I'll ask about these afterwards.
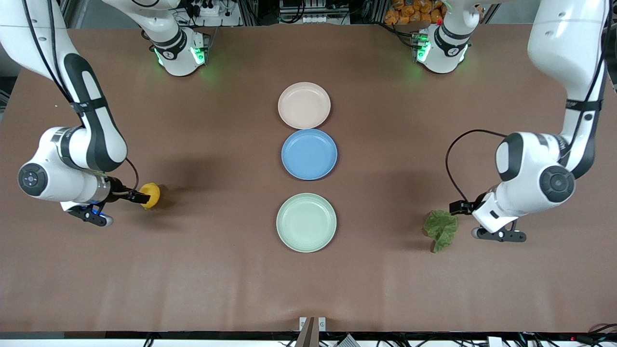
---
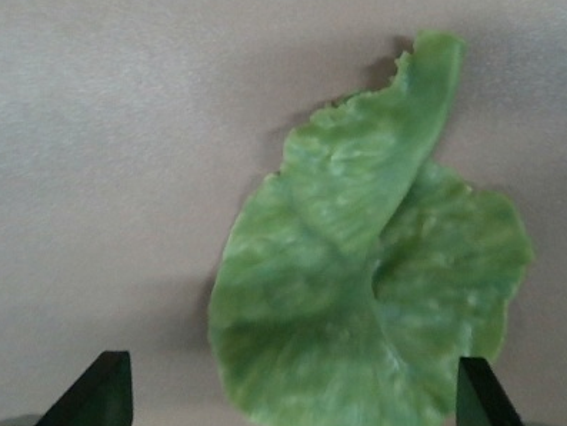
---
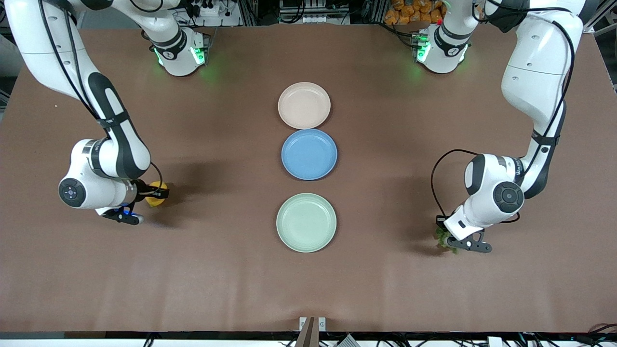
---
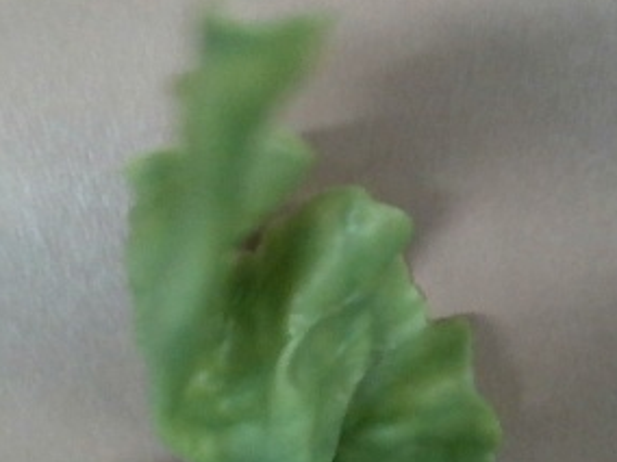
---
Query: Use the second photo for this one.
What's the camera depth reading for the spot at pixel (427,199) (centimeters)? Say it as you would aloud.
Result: nineteen centimetres
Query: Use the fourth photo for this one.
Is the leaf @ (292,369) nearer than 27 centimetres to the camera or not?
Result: yes
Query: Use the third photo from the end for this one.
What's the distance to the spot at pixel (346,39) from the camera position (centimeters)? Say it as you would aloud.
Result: nineteen centimetres
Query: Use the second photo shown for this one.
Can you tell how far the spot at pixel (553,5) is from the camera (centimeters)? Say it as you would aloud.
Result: eighteen centimetres
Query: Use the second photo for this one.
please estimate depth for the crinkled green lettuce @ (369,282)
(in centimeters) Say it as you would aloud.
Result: twenty centimetres
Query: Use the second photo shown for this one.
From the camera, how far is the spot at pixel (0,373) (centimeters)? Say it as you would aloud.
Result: twenty-two centimetres
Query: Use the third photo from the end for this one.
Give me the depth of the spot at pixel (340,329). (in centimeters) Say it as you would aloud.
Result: twenty centimetres
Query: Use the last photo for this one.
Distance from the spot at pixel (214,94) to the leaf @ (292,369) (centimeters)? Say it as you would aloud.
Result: five centimetres
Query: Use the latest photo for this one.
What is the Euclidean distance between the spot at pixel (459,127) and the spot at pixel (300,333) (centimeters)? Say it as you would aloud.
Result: five centimetres
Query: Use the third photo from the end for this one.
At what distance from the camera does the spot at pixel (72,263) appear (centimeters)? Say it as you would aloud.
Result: twenty-one centimetres
